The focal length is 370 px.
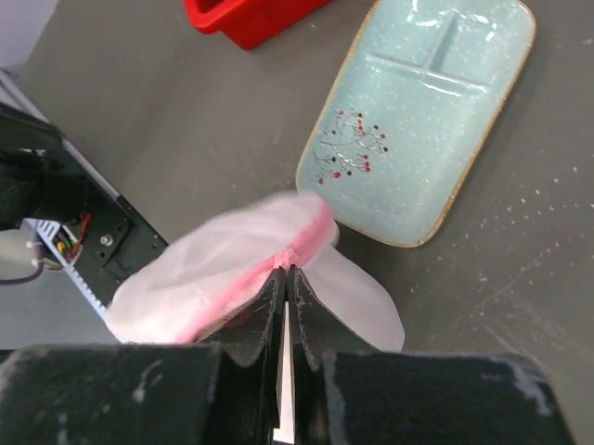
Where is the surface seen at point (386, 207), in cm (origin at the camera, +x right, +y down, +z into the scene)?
(7.8, -1.6, 31.8)

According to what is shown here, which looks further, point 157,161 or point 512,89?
point 157,161

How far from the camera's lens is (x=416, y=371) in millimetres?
32

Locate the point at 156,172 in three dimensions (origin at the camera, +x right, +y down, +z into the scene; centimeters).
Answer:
(-16.9, -6.3, 43.6)

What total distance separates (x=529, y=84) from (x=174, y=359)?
0.35 m

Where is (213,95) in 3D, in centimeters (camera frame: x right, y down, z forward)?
(-9.5, -14.9, 41.3)

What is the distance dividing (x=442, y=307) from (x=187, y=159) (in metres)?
0.31

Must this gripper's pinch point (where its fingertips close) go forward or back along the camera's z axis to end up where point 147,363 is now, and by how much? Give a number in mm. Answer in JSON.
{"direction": "back", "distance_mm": 117}

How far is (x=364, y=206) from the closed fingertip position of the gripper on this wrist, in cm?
19.1

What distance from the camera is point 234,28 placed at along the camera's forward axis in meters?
0.35

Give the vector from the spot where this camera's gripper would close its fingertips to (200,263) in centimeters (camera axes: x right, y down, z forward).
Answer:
(-4.8, 0.0, 4.7)

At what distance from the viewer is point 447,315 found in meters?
0.30

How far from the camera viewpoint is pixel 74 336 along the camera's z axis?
1.514 ft

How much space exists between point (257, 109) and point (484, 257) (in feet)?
0.86

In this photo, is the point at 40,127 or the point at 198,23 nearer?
the point at 40,127

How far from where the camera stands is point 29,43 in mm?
573

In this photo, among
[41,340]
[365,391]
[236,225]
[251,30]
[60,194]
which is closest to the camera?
[365,391]

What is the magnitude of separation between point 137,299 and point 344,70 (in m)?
0.26

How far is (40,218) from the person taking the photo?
0.42 metres

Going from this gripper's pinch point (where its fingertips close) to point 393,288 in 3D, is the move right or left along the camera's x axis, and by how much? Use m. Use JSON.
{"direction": "right", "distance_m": 0.088}

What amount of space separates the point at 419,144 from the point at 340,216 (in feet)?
0.30

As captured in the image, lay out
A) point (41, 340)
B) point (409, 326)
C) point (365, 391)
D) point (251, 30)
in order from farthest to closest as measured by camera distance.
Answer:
1. point (41, 340)
2. point (251, 30)
3. point (409, 326)
4. point (365, 391)

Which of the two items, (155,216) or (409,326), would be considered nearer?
(409,326)

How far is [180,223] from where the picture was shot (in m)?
0.42

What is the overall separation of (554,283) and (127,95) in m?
0.51

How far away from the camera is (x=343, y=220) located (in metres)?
0.32

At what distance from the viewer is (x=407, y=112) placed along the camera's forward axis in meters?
0.32
